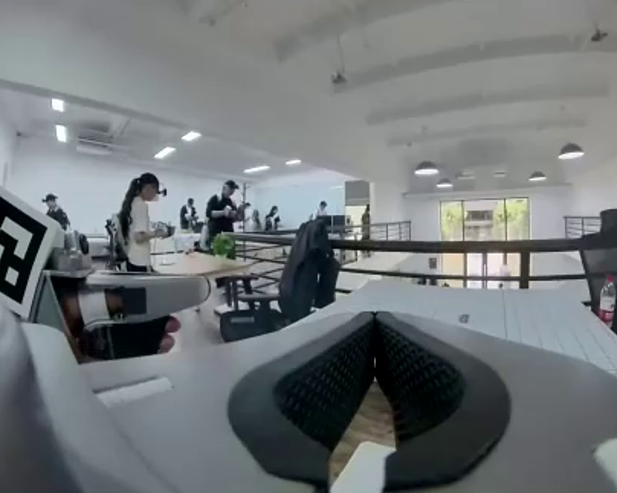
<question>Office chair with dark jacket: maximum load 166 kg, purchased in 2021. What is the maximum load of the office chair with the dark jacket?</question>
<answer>The office chair's maximum load is 166 kg.</answer>
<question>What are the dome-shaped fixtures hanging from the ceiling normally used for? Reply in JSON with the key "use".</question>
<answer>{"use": "lighting the room"}</answer>
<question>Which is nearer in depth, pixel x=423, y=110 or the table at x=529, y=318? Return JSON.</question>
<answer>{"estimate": "table at x=529, y=318"}</answer>
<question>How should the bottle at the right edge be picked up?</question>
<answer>Gently, around its body, keeping it upright</answer>
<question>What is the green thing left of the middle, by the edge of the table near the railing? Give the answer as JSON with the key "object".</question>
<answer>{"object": "plant"}</answer>
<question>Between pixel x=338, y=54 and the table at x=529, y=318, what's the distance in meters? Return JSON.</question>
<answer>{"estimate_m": 3.50}</answer>
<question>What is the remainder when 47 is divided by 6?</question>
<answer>The remainder is 5</answer>
